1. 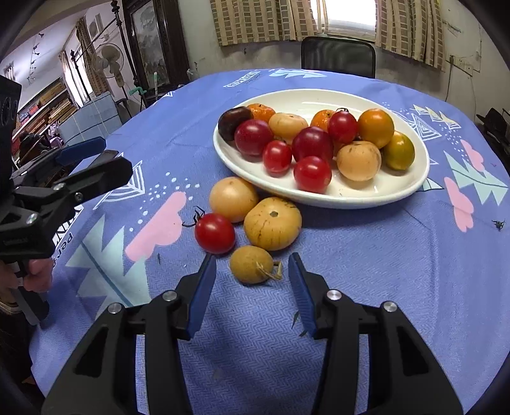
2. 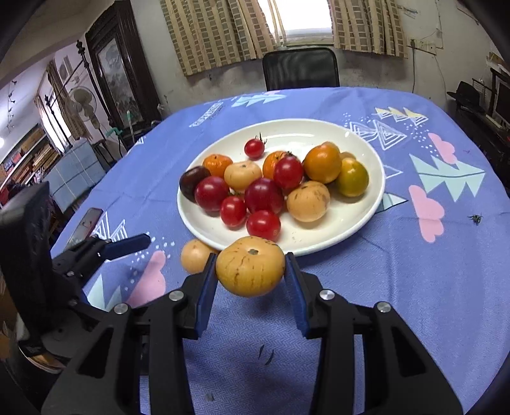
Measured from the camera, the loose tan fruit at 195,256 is 17.3 cm away.
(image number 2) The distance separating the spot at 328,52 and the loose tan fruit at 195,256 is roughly 115.3 cm.
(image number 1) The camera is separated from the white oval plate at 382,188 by 15.5 cm.
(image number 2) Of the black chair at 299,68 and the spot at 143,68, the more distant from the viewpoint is the spot at 143,68.
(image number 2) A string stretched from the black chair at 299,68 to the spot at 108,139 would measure 217.8 cm.
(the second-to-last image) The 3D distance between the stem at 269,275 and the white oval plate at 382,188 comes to 13.3 cm.
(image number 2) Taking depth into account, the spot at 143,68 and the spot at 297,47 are 118.8 cm apart.
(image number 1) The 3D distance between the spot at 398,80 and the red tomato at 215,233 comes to 144.7 cm.
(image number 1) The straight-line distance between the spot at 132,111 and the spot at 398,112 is 257.0 cm.
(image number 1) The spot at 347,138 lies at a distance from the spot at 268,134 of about 7.8 cm.
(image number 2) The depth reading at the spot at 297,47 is 90.6 cm.
